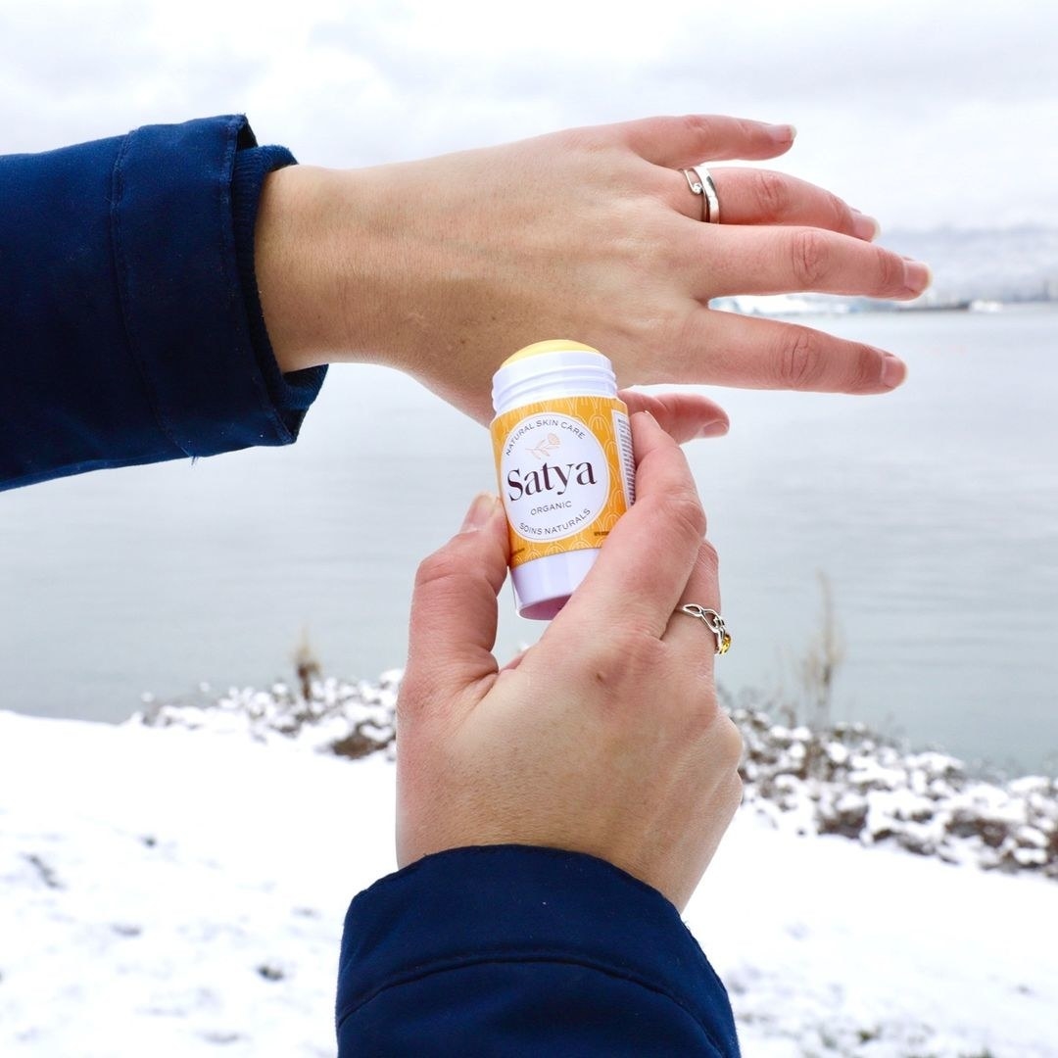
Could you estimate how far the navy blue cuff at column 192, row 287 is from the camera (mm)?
449
